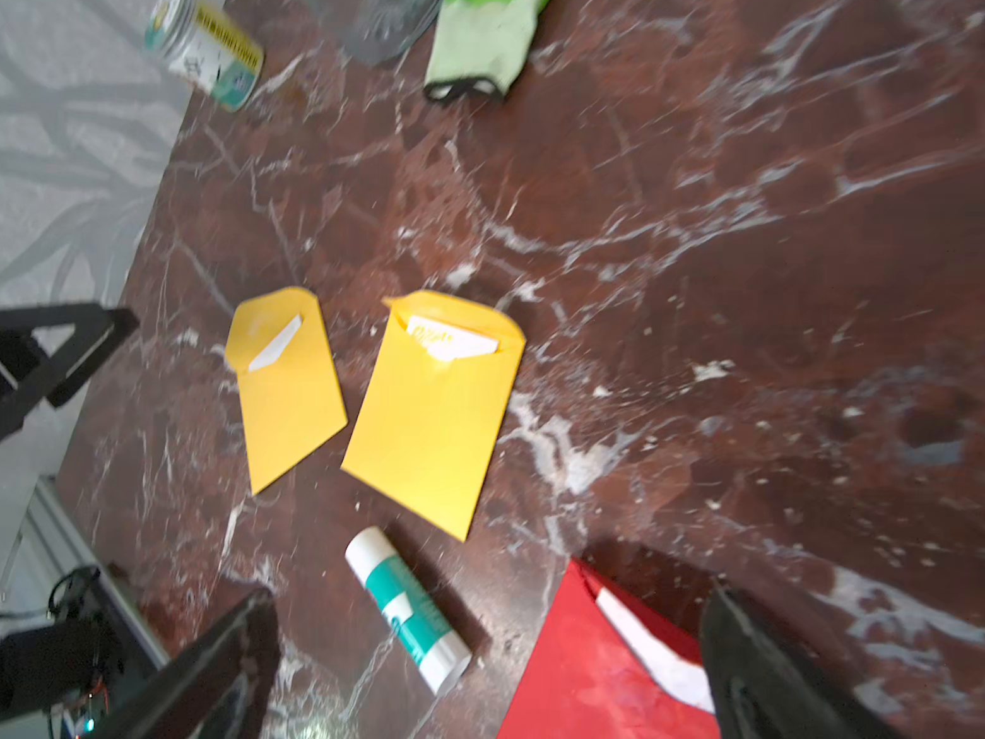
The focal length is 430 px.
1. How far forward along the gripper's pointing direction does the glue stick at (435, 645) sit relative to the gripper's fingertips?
Estimated 70 millimetres.
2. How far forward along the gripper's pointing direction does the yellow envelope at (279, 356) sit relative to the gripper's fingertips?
Estimated 258 millimetres.
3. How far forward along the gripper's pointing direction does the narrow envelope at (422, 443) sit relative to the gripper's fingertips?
Estimated 155 millimetres.
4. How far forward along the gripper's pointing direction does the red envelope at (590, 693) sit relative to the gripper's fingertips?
Estimated 46 millimetres.
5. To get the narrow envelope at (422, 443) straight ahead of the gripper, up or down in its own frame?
The gripper should go down.
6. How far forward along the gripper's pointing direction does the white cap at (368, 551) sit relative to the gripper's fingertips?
Estimated 113 millimetres.
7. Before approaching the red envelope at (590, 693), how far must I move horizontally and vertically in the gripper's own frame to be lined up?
Go 46 millimetres right and 120 millimetres down.
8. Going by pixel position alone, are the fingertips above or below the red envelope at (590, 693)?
The fingertips appear above the red envelope at (590, 693) in the image.
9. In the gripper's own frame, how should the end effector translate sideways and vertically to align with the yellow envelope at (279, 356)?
Shift 175 millimetres left and 67 millimetres down.
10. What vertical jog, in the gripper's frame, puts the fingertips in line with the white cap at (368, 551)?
The gripper should go 114 millimetres down.
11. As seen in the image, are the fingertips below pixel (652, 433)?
Yes.
